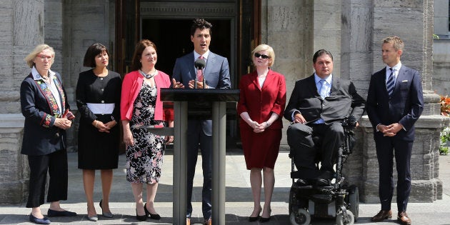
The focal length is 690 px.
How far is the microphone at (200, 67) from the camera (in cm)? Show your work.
Edge pixels: (203, 58), (203, 88)
Physical size across the line of sight ~ 22.8 cm
Size in the image = 88 - 58 = 30 px
Depth = focal length * physical size / size in the image = 690 * 22.8 / 30 = 524.4 cm
